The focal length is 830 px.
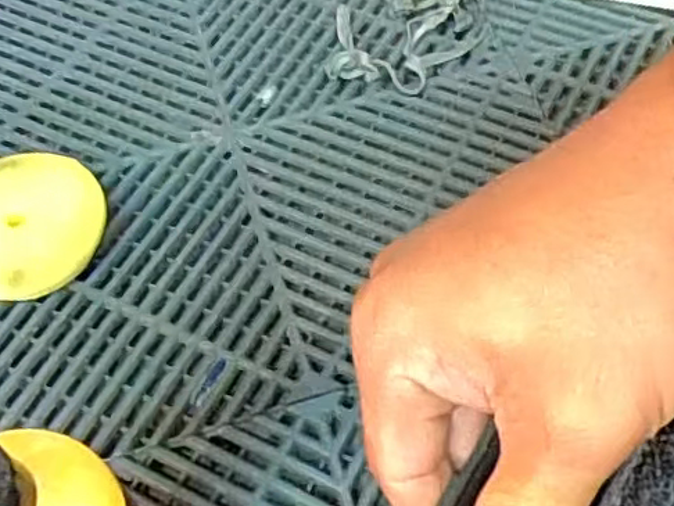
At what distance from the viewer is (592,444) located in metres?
0.18

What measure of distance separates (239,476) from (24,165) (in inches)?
9.17

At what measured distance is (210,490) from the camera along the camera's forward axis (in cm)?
41.8

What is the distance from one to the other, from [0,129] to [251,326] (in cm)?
23.6

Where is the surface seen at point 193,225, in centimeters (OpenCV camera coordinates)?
(-8.9, -1.7, 51.5)

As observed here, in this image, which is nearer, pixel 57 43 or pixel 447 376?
pixel 447 376

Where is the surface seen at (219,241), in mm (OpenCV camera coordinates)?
(-71, -7, 507)

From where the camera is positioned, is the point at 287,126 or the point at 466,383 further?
the point at 287,126

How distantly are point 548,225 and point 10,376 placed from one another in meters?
0.37

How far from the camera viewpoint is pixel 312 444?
1.397 ft

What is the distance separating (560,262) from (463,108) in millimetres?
387

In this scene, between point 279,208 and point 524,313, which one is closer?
point 524,313

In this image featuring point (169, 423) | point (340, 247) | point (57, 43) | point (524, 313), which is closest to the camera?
point (524, 313)

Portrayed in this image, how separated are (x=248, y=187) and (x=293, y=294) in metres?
0.09

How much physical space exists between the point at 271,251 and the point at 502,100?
0.19m

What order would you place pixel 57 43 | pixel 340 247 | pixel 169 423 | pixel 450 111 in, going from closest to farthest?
pixel 169 423 < pixel 340 247 < pixel 450 111 < pixel 57 43

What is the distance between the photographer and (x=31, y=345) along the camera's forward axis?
473mm

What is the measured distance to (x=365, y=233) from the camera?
500 mm

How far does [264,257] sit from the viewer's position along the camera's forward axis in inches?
19.51

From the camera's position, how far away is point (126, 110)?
567 millimetres

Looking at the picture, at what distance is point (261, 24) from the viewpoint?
60.7cm

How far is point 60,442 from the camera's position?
0.27m

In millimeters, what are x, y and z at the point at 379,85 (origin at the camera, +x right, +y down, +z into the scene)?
(29, -113, 563)
